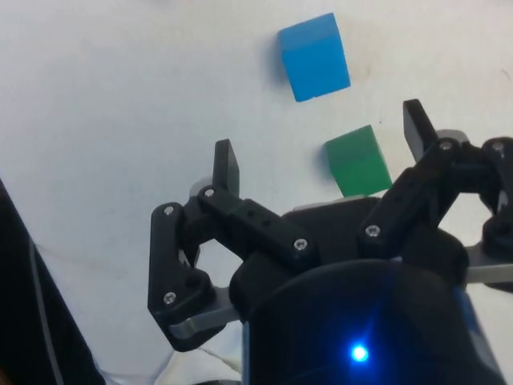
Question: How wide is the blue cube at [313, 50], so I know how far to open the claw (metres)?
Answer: 0.049 metres.

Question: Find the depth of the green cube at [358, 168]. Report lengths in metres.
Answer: 0.478 metres.

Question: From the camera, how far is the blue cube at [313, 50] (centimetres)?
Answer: 40.2 centimetres.

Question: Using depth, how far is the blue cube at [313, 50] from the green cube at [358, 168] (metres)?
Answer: 0.131 metres.

